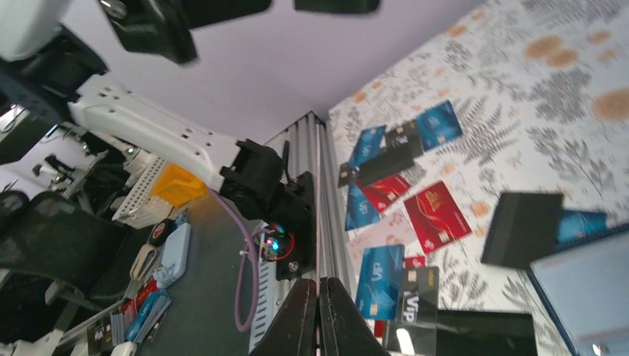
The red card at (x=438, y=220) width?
0.053 m.
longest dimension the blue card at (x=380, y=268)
0.082 m.
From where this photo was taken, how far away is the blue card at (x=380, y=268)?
0.364 m.
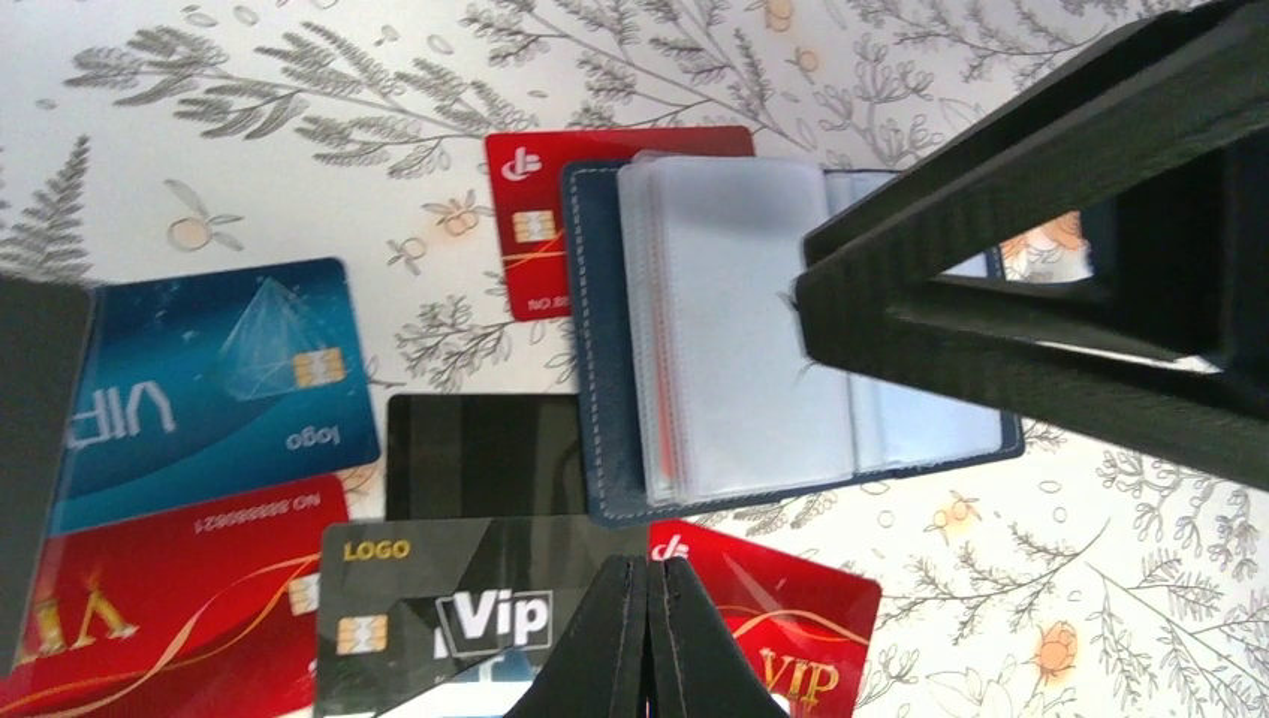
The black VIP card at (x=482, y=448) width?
0.032 m.
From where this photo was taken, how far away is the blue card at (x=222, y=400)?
0.155 m.
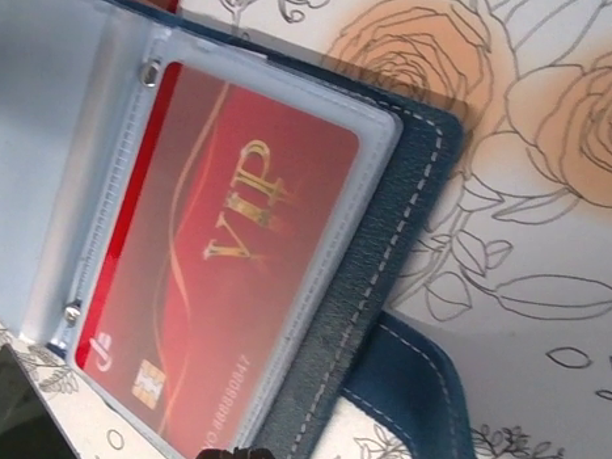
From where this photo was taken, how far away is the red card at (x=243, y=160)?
0.123 m.
